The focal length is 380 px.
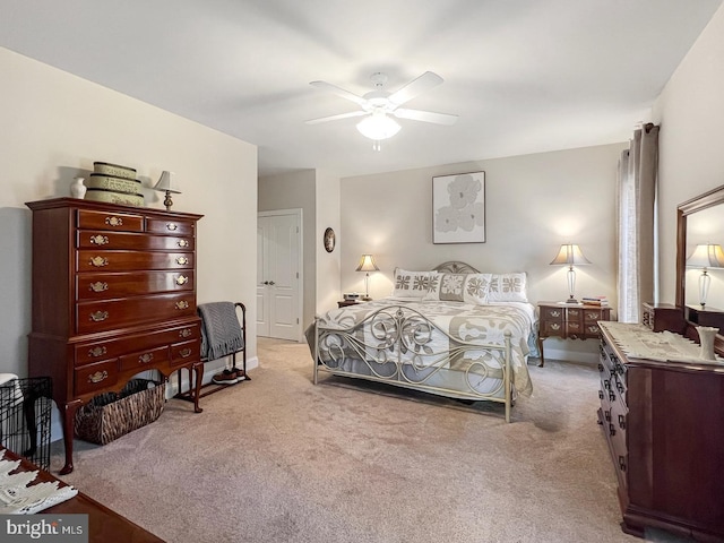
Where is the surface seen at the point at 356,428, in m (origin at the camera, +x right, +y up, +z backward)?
(-0.04, -1.18, -2.85)

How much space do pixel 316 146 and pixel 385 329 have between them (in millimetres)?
2398

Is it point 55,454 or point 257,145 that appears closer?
point 55,454

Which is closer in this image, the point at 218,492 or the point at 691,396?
the point at 691,396

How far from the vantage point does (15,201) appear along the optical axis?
2514 mm

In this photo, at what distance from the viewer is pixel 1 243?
2455 mm

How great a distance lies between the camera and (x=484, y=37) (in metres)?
2.32

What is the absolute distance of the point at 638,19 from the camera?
216 centimetres

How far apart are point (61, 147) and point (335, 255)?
154 inches

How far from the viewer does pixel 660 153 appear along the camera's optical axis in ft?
10.3

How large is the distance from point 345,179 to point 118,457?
4.85 m

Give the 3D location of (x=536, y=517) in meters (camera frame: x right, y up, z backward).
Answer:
(0.86, -1.21, -1.86)

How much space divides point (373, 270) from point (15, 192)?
425 cm

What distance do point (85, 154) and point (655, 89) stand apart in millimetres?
4527

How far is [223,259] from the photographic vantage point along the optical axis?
13.3ft

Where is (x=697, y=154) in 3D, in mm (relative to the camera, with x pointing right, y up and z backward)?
(2097, 732, -2357)

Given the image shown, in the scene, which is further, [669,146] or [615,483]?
[669,146]

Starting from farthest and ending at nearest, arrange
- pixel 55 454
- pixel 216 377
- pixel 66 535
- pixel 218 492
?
pixel 216 377 > pixel 55 454 > pixel 218 492 > pixel 66 535

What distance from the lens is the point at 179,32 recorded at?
227cm

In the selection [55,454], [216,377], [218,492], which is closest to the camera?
[218,492]

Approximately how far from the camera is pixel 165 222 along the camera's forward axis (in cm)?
293

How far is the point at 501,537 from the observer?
172 centimetres

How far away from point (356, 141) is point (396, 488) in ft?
11.6
